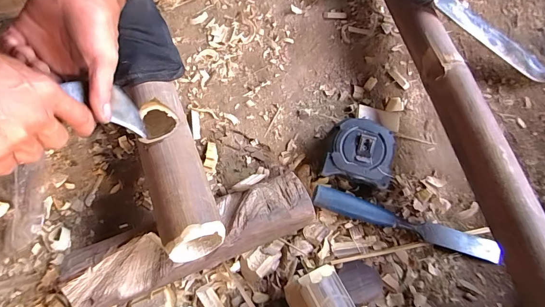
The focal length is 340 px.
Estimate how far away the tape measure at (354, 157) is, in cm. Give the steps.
Opposite edges: (328, 143), (393, 158)
Actual size ~ 8.4 cm
Apparent size = sqrt((393 - 328)**2 + (158 - 143)**2) = 67 px
Depth = focal length * actual size / apparent size = 340 * 8.4 / 67 = 42.6 cm
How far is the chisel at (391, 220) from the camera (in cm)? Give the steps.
Opposite edges: (314, 194), (502, 256)
Actual size ~ 23.8 cm
Apparent size = sqrt((502 - 314)**2 + (256 - 194)**2) = 198 px
Depth = focal length * actual size / apparent size = 340 * 23.8 / 198 = 40.9 cm
